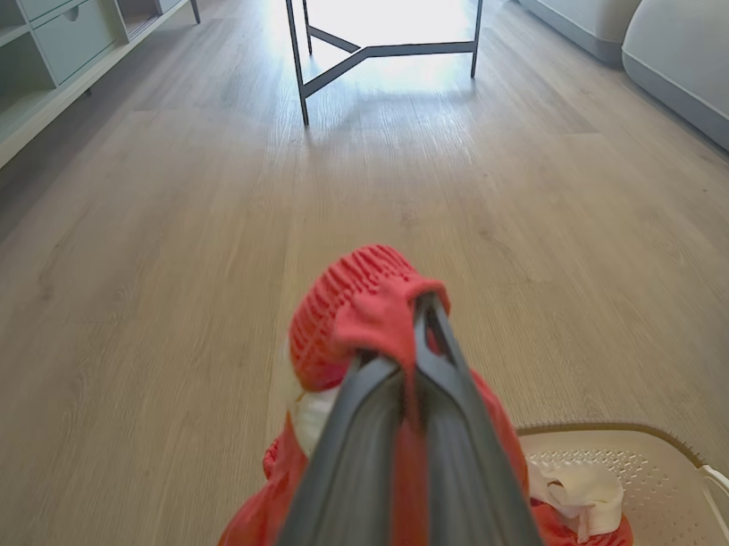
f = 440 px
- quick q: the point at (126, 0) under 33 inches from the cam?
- No
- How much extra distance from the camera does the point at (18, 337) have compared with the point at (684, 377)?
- ~7.9 inches
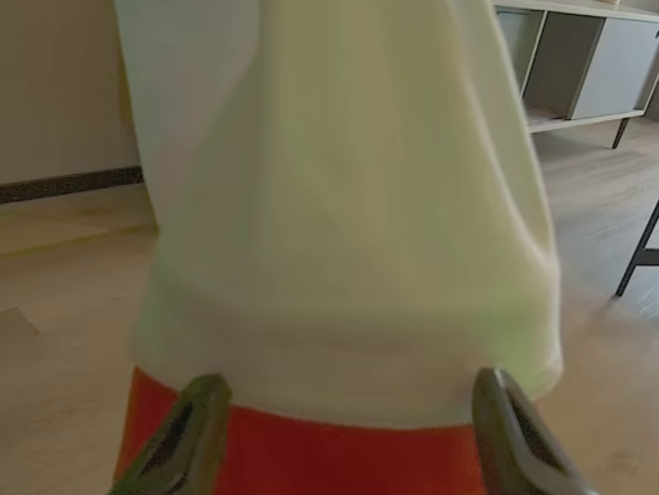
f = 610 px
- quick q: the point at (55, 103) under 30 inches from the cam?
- No
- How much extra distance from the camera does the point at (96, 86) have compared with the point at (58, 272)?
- ~10.3 inches
